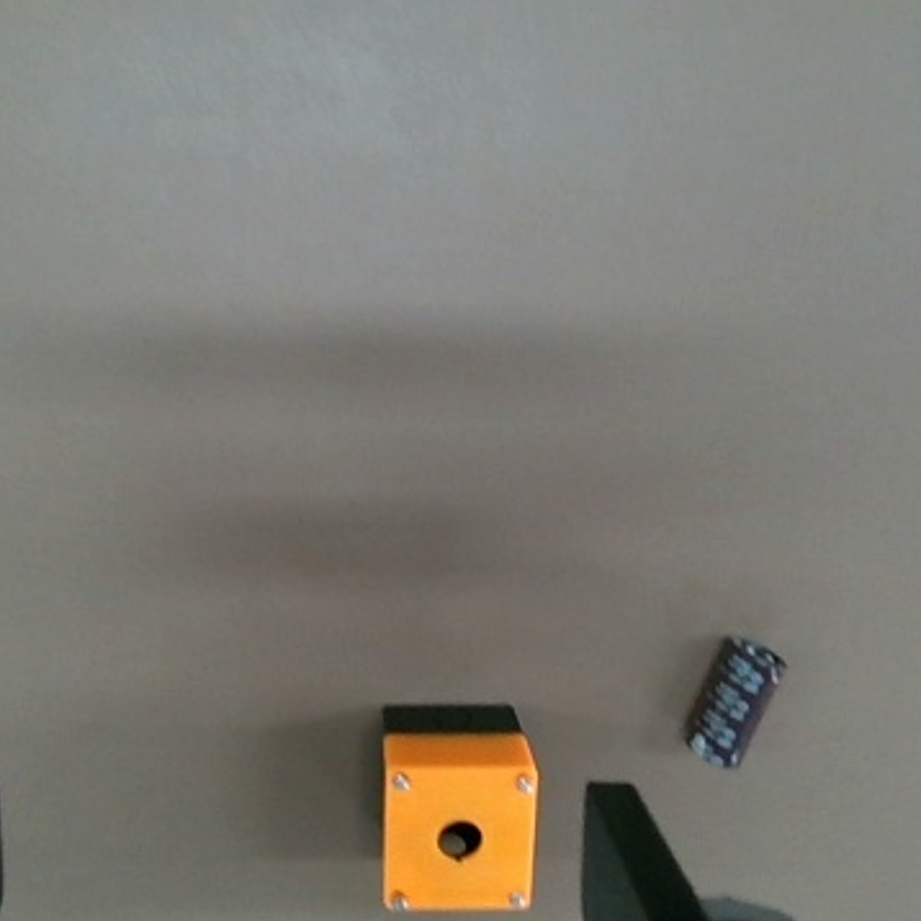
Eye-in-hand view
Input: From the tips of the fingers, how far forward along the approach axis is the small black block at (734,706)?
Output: 32.9 centimeters.
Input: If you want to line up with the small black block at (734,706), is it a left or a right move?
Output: Right.
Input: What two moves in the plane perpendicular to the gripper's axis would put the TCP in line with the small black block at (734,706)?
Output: Right 20.1 centimeters, down 11.3 centimeters.
